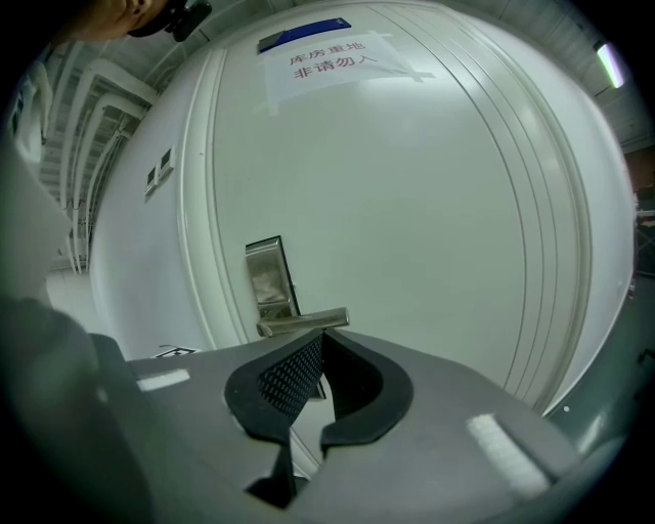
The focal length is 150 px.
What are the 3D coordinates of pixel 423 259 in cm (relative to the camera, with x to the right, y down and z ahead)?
(13.8, 0.2, 20.3)

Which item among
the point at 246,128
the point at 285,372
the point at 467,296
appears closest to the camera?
the point at 285,372

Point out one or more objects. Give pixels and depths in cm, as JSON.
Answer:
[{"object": "handle", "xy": [304, 321], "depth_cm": 18.0}]

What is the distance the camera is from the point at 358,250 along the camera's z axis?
217mm

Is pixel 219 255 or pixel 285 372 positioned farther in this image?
pixel 219 255

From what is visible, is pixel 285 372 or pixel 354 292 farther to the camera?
pixel 354 292

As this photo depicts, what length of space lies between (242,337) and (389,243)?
324 mm

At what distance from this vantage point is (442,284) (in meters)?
0.200

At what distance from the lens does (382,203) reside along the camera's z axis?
0.677ft

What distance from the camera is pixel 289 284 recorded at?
233mm

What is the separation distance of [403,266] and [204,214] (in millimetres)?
376

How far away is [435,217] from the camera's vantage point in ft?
0.638

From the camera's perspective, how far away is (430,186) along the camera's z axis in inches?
7.54

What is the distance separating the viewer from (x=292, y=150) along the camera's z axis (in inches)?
8.72

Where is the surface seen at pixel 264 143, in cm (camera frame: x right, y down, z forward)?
(-11.3, -20.5, 22.8)

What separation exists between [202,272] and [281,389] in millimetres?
302

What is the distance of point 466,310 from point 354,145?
0.317 m

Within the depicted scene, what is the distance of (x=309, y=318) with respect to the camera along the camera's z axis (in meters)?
0.182
